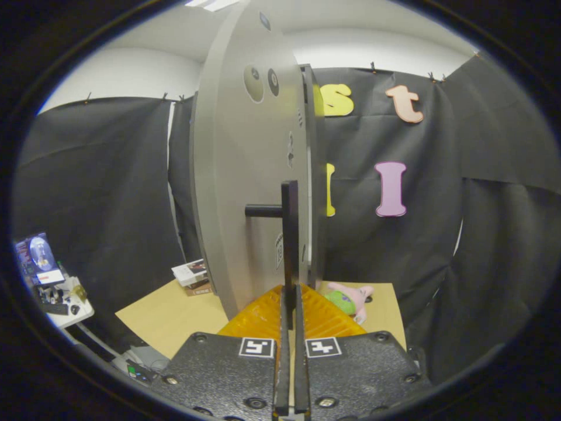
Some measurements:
**The spot at pixel (384, 93) is how far from the camera? Round it. Answer in a sentence.**
Seen from the camera, the spot at pixel (384, 93) lies at a depth of 0.73 m.

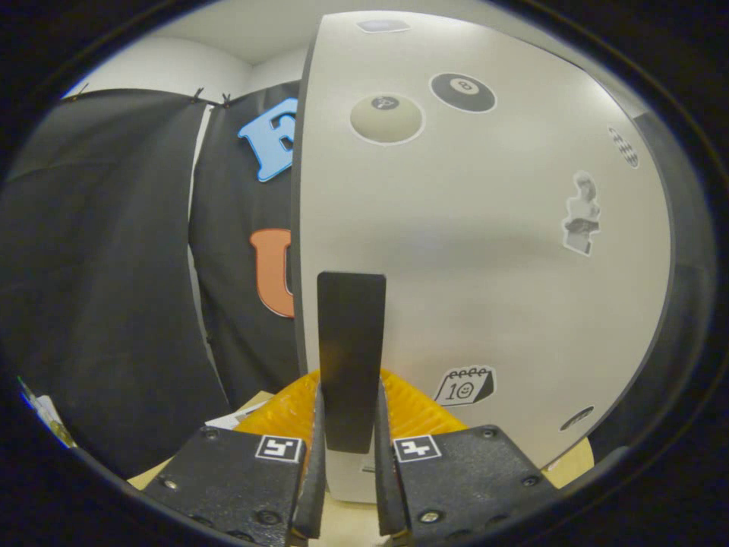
**The spot at pixel (236, 406) is how far from the camera? Round it. Answer in a sentence.**
Seen from the camera, the spot at pixel (236, 406) lies at a depth of 0.80 m.

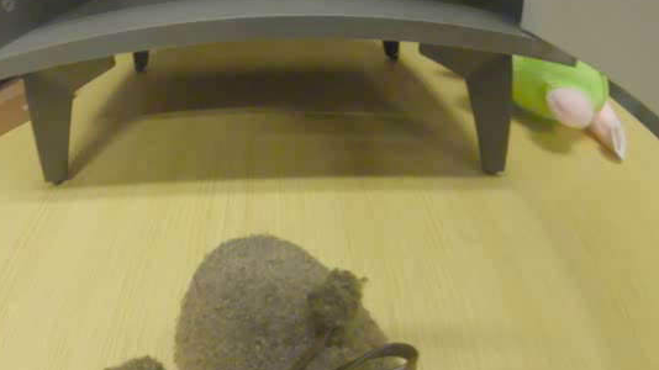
**The spot at pixel (286, 186) is how far from the camera? Round it. Answer in a sentence.**
Seen from the camera, the spot at pixel (286, 186) lies at a depth of 0.27 m.

